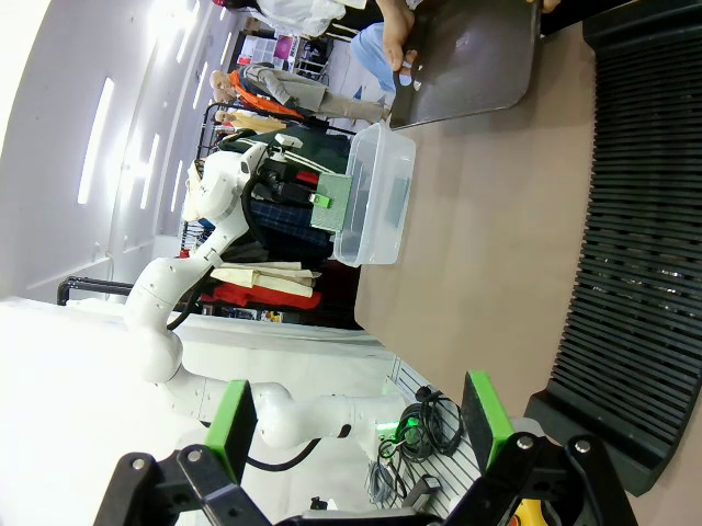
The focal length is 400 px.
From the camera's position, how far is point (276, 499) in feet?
3.897

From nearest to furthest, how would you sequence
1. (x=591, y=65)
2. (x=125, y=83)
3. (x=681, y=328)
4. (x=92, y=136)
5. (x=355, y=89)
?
(x=681, y=328)
(x=591, y=65)
(x=92, y=136)
(x=125, y=83)
(x=355, y=89)

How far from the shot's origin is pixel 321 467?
1.249 m

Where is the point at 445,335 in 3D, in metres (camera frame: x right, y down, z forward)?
(0.165, 0.114, 0.677)

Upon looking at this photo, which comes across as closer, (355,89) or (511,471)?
(511,471)

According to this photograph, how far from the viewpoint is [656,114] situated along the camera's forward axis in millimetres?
293

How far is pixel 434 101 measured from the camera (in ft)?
2.087

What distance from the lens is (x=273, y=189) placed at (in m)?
0.874

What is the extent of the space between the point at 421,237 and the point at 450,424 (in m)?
0.440

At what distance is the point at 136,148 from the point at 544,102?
3175 millimetres

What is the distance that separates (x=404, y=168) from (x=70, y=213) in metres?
2.257

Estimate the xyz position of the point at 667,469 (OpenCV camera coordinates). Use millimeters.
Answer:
(306, 193, 260)

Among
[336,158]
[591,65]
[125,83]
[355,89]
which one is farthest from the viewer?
[355,89]

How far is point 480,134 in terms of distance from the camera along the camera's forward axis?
0.637 meters

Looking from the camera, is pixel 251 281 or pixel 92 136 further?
pixel 92 136

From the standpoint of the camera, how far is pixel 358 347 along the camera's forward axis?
5.306ft

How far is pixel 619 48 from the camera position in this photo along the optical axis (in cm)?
32.8

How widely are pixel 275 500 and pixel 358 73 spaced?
3391 mm

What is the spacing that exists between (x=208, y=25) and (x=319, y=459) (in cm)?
440.2

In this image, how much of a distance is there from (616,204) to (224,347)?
4.590 ft

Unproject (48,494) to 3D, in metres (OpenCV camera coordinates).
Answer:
(-1.130, 0.836, 0.987)

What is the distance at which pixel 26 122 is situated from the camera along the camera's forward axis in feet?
4.738

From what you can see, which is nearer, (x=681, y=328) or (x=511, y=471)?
(x=511, y=471)
